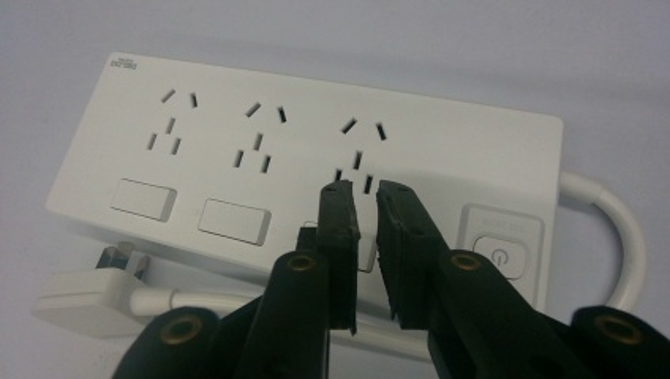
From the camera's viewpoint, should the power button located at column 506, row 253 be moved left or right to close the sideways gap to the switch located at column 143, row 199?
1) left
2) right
1)
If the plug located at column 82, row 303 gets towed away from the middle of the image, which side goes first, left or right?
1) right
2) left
2)
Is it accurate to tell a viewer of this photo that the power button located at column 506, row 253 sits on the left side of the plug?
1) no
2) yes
1)
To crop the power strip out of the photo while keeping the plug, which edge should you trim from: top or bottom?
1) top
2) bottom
1)
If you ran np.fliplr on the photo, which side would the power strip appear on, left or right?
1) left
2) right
2)
